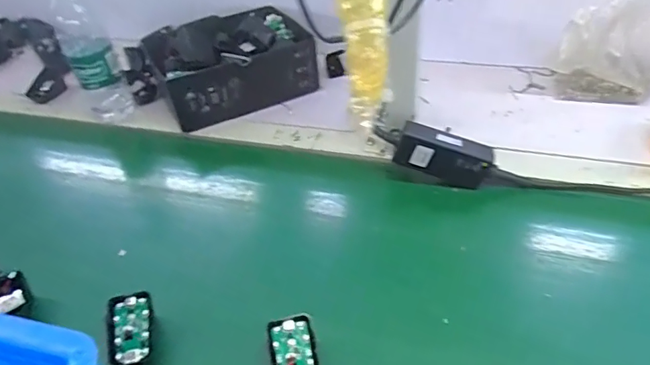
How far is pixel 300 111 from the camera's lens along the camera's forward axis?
0.776 metres

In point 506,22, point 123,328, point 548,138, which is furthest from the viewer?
point 506,22

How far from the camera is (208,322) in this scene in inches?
31.03

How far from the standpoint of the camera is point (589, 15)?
66.0 cm

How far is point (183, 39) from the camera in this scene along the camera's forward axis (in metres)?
0.776

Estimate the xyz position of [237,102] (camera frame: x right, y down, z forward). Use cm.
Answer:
(-13.7, -12.5, 76.1)

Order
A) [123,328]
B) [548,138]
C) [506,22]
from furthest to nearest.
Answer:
[506,22] > [548,138] > [123,328]

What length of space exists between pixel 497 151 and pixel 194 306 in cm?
52.0

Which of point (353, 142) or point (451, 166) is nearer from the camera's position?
point (451, 166)

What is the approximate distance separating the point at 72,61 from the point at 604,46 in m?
0.764

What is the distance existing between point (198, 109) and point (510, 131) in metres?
0.458

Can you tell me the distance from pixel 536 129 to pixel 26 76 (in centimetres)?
101.6

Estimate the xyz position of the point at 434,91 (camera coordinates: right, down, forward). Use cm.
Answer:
(17.5, -14.6, 78.9)

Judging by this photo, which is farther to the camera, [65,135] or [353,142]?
[65,135]

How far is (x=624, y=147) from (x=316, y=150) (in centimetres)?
40.5

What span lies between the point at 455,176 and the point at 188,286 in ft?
1.511

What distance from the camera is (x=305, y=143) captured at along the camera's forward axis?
27.82 inches

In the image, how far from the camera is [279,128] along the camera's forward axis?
0.752 metres

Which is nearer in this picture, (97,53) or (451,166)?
(451,166)

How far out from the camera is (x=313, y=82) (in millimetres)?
800

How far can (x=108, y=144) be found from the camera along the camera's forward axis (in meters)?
0.874

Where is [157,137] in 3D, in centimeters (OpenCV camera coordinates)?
(-31.3, -8.5, 91.3)

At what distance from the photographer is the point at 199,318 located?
78.5cm
